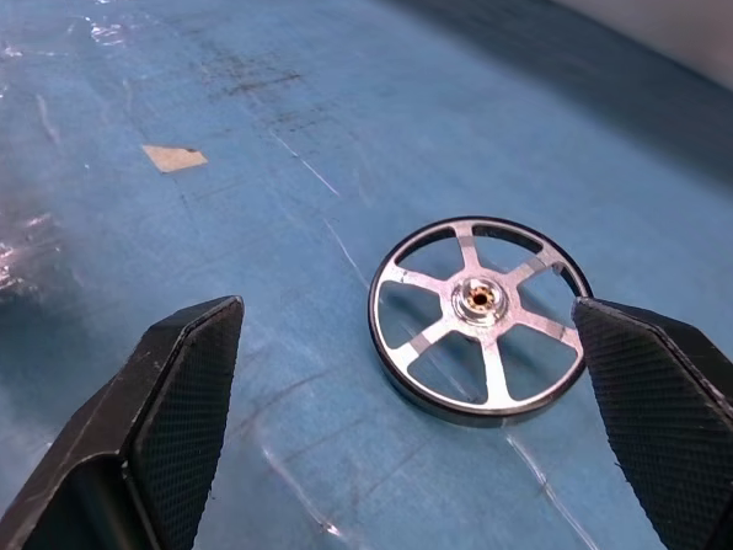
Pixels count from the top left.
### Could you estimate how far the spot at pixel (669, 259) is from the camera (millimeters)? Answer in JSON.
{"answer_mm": 270}

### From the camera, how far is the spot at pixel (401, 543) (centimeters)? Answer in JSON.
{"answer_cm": 14.9}

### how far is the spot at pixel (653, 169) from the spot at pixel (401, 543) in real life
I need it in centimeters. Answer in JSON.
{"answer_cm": 30.4}

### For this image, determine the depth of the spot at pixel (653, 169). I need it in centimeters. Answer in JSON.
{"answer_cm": 33.4}

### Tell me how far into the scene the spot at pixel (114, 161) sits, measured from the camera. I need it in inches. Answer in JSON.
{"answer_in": 9.7}

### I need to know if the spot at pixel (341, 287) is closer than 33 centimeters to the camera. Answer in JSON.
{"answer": true}

